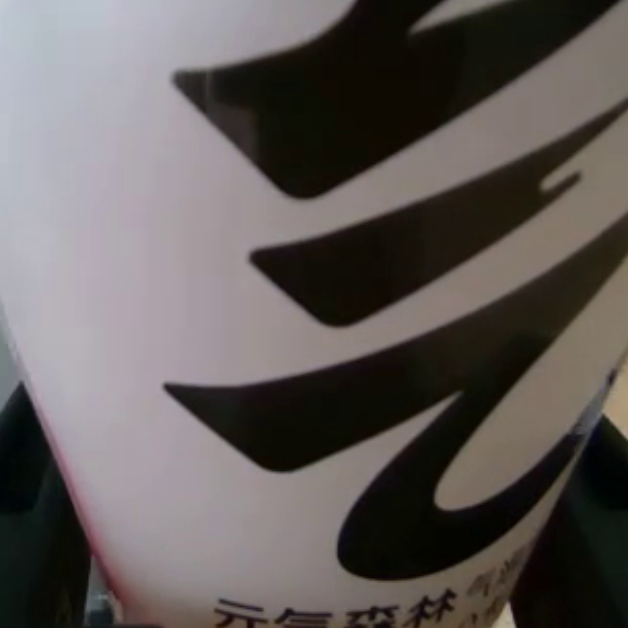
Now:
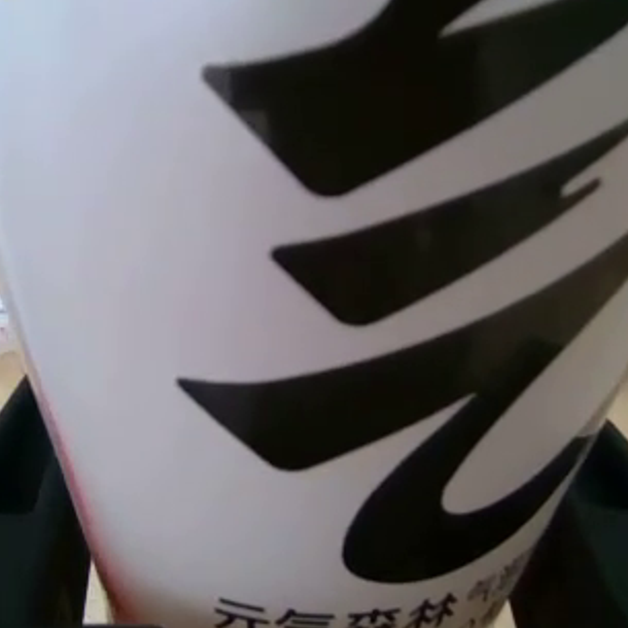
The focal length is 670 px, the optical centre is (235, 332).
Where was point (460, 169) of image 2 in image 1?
moved
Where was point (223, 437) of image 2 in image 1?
moved
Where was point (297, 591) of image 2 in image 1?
moved
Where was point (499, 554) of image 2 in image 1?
on the gripper
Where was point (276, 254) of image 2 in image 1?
moved
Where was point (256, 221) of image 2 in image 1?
moved
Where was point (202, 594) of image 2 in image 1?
moved
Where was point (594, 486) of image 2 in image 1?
on the gripper
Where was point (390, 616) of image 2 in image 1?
on the gripper
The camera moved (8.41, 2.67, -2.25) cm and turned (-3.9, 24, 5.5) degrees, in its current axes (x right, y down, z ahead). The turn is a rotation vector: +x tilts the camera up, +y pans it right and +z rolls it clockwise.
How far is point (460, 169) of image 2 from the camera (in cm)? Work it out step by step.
Match in image 1: it moved, so can't triangulate
Depth by eye ≈ 4.8 cm
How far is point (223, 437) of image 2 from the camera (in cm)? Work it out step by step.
Match in image 1: it moved, so can't triangulate
Depth by eye ≈ 6.0 cm
